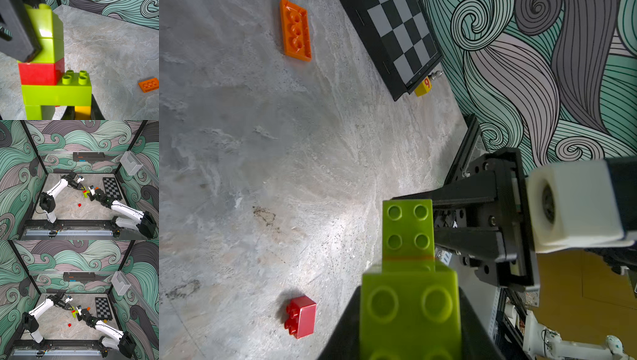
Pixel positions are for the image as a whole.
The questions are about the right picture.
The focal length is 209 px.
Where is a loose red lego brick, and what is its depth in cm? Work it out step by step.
Location: (300, 317)
Edges: (287, 315), (314, 318)
Span in pixels = sqrt((314 - 287)**2 + (318 - 315)**2) = 27 px
Actual span ~ 3.0 cm
Depth = focal length * actual span / span in pixels = 209 * 3.0 / 27 = 23.2 cm
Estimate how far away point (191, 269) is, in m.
0.201
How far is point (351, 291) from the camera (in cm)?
32.3
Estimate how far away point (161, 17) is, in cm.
19.7
